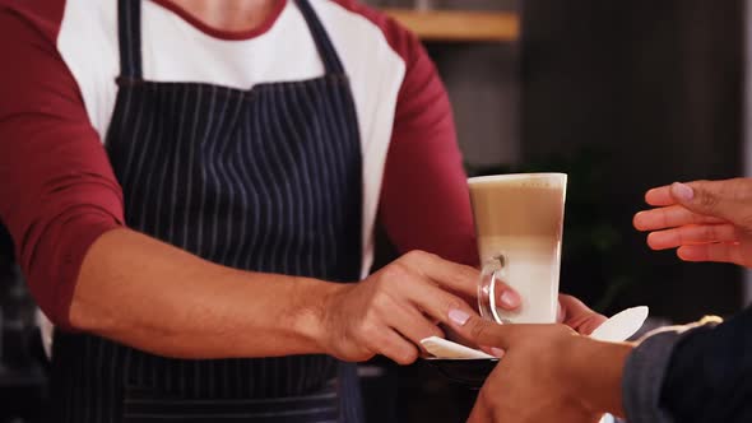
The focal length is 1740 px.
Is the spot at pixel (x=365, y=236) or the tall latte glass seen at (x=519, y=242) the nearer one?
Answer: tall latte glass seen at (x=519, y=242)
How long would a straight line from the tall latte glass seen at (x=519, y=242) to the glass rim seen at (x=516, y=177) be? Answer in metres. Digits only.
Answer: 0.06
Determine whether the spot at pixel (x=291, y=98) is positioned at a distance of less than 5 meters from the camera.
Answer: Yes.
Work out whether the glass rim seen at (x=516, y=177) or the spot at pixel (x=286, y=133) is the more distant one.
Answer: spot at pixel (x=286, y=133)
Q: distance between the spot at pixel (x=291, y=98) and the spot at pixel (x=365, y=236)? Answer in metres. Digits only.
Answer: 0.18
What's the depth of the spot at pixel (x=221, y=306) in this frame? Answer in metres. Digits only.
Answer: 1.60
